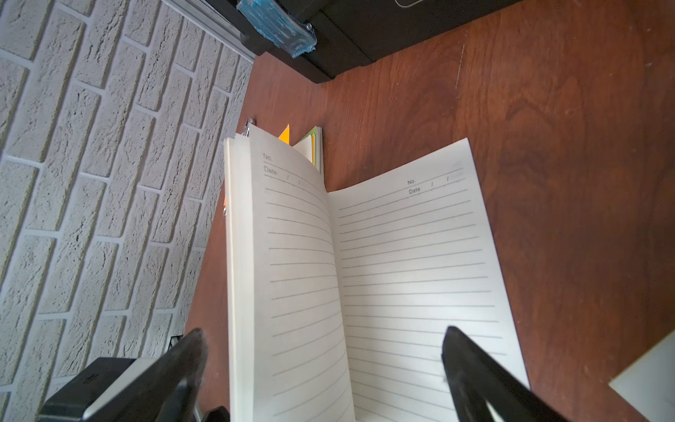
Input: In a straight line, how far is the lined page @ (420,279) from the fingertips? Reply in plain English.
Output: Estimated at 11.0 centimetres.
Input: Hey, is the hand aimed at the notebook @ (359,267) to within about 4 centimetres?
Output: no
Input: If I'm looking through this camera, how far away is the notebook @ (359,267)? Reply in plain English.
Output: It's about 22.2 centimetres away.
